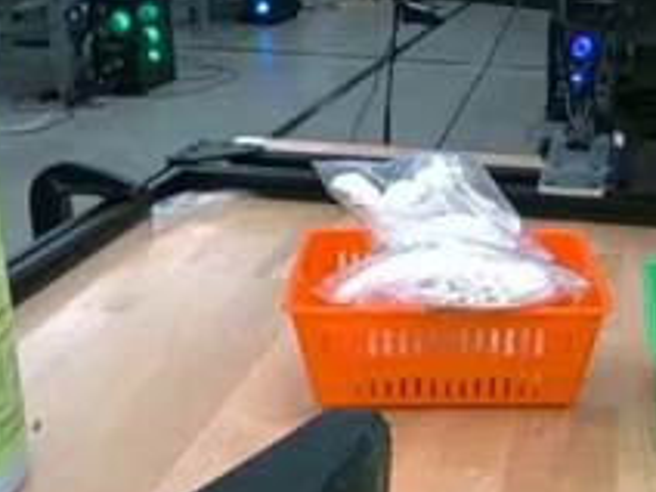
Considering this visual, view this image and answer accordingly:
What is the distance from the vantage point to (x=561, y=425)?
466 millimetres

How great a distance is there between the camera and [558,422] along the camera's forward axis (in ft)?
1.54

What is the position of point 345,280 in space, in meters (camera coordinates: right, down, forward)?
(0.010, 0.016, 0.470)

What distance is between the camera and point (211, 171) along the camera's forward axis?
83.6 cm

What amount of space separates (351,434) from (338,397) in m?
0.40

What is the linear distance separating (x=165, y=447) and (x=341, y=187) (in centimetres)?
14.5

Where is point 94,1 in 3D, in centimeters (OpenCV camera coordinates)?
(-96.8, -104.8, 457.0)

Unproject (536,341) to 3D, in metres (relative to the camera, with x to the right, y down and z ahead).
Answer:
(0.099, 0.045, 0.465)

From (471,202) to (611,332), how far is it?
5.40 inches

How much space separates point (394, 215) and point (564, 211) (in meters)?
0.31

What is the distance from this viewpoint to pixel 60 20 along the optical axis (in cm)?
451.8

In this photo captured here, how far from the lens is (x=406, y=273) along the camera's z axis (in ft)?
1.50

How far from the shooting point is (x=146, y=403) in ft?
1.68

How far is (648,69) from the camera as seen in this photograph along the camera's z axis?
2.234ft

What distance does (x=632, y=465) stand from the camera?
16.94 inches

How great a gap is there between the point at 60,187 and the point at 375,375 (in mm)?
381

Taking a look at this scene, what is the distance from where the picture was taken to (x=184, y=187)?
2.722 feet
